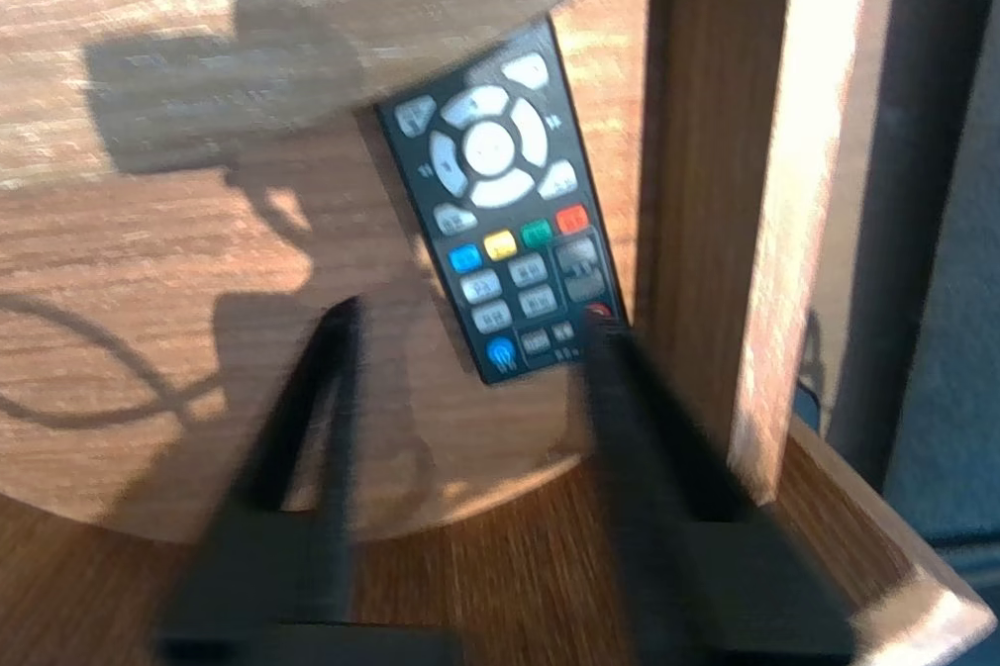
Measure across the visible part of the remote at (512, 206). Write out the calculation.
Physical size ≈ 4.9 cm
Edges: (424, 241), (592, 176)
Size in pixels = sqrt((592 - 424)^2 + (241 - 176)^2) = 180 px
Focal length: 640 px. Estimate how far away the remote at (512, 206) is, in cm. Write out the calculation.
Distance = focal length * physical size / size in pixels = 640 * 4.9 / 180 = 17.4 cm
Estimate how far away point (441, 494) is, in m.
0.23
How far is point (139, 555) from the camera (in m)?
0.24
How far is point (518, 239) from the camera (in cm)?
18.3
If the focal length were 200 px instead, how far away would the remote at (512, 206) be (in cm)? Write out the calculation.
Distance = focal length * physical size / size in pixels = 200 * 4.9 / 180 = 5.4 cm
